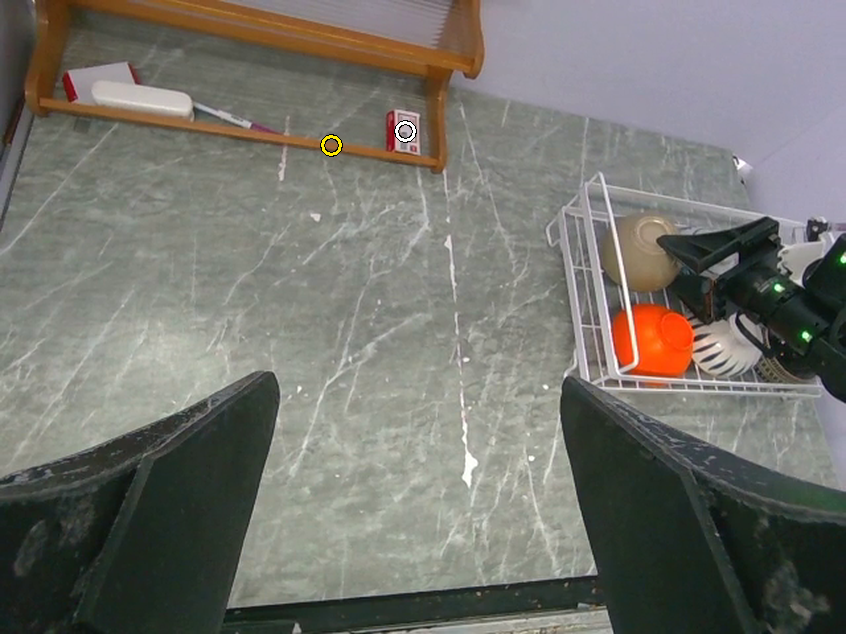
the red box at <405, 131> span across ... 1.8 in.
